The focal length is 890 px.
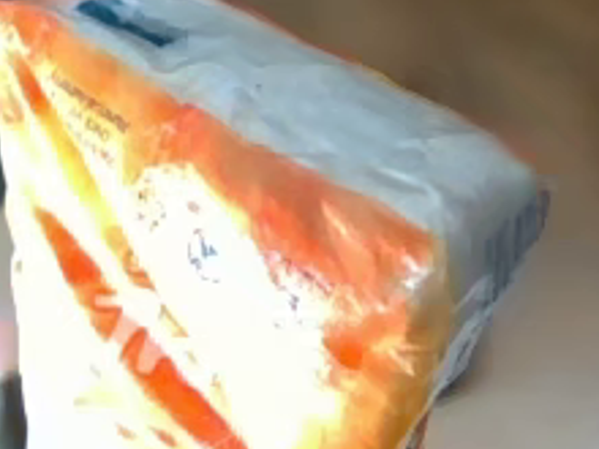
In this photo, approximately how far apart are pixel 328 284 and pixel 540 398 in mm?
101

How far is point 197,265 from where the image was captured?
85 millimetres

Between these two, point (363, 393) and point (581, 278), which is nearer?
point (363, 393)

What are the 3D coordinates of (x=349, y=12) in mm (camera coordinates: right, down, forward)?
(13, -53, 218)

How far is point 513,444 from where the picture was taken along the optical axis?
0.172 meters

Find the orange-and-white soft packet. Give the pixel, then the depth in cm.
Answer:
(265, 262), 8.1 cm

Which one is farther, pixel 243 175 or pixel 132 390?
pixel 132 390

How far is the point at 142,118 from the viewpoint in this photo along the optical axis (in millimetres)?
89

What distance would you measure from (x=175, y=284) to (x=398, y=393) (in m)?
0.025

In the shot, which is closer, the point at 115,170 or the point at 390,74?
the point at 115,170

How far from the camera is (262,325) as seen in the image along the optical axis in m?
0.081

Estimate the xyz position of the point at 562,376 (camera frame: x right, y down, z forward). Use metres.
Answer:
(0.047, 0.027, 0.159)

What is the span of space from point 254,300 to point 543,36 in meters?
0.100

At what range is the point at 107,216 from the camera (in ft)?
0.316

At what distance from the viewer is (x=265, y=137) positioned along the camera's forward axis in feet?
0.276

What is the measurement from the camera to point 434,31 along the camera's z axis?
18.7 cm

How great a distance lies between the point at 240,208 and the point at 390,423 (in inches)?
0.92

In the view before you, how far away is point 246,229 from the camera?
0.082 m
